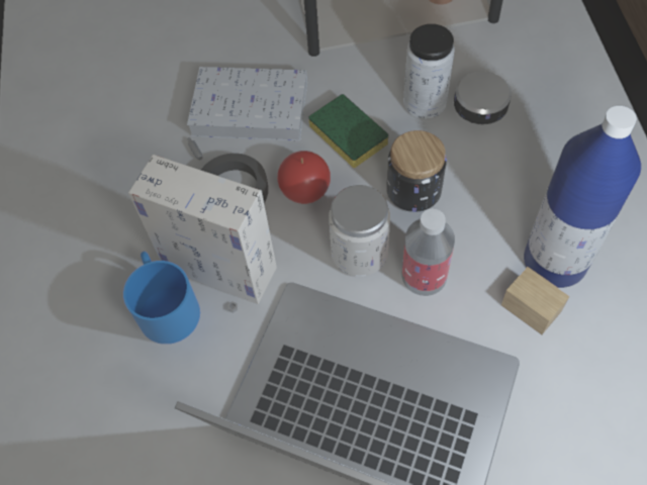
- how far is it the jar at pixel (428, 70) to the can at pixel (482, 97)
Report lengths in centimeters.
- 12.1 cm
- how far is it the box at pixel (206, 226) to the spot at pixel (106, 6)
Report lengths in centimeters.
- 65.2 cm
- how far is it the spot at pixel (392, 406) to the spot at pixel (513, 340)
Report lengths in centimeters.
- 18.8 cm
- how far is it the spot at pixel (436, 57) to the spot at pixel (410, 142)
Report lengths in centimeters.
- 13.2 cm
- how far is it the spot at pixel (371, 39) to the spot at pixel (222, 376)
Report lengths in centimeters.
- 62.4 cm
